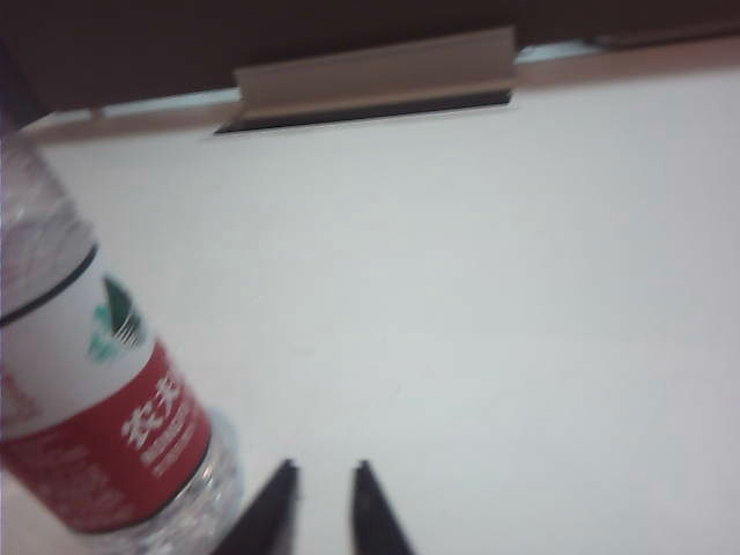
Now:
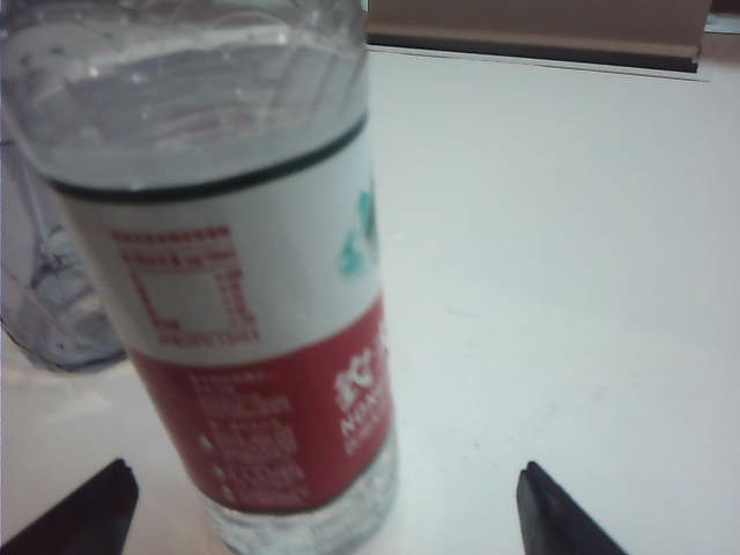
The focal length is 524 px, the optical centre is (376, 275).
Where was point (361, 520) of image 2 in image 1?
[199, 526]
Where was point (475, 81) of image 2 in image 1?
[331, 148]
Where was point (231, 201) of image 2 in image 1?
out of view
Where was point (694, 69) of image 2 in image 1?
[507, 100]
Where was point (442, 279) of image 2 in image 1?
[288, 328]
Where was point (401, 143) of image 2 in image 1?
[266, 218]
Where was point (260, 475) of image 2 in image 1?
[91, 504]
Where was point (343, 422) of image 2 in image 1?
[144, 455]
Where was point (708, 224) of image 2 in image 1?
[492, 236]
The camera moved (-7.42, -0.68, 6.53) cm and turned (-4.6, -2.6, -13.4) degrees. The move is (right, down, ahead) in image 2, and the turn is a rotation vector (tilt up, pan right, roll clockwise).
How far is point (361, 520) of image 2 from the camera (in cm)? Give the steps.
In image 1: (199, 526)
Lens distortion: small
Corrected for the turn = (199, 526) rotated by (4.6, 2.6, 13.4) degrees = (184, 431)
Disparity in x = 184 − 361 = -177 px
Pixels from centre = 184 − 376 = -192 px
Depth = (focal length × move right − pixels from centre × move ahead) / disparity = (524 × (-7.42) − (-192) × 6.53) / (-177) = (-3888.08 − (-1253.76)) / (-177) = -2634.32 / (-177) = 14.9 cm
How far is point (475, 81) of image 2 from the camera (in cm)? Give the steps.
In image 1: (331, 148)
Lens distortion: small
Corrected for the turn = (331, 148) rotated by (4.6, 2.6, 13.4) degrees = (390, 99)
Disparity in x = 390 − 475 = -85 px
Pixels from centre = 390 − 376 = 14 px
Depth = (focal length × move right − pixels from centre × move ahead) / disparity = (524 × (-7.42) − 14 × 6.53) / (-85) = (-3888.08 − 91.42) / (-85) = -3979.5 / (-85) = 46.8 cm
